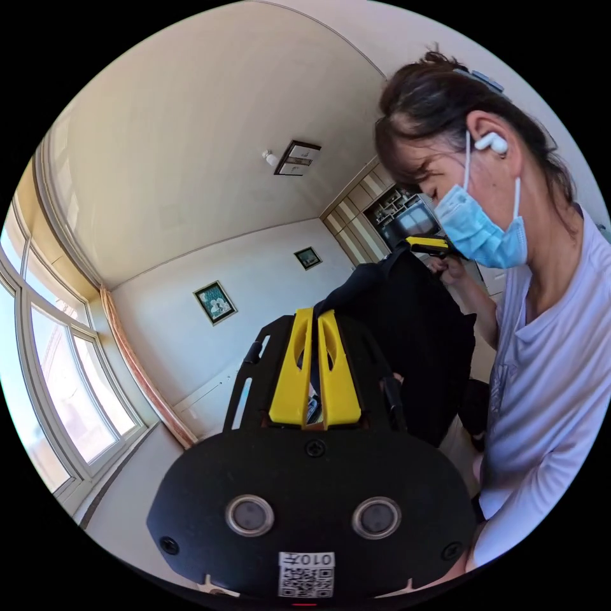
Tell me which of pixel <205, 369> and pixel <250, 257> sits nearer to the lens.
Pixel <205, 369>

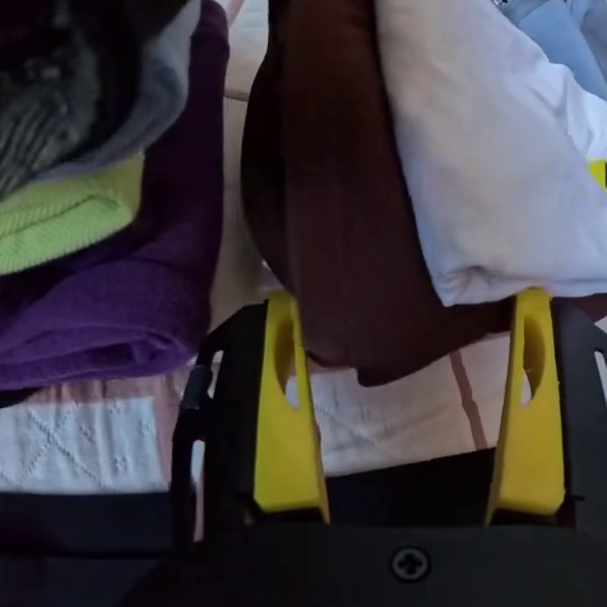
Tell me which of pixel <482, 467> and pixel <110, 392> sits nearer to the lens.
Pixel <110, 392>

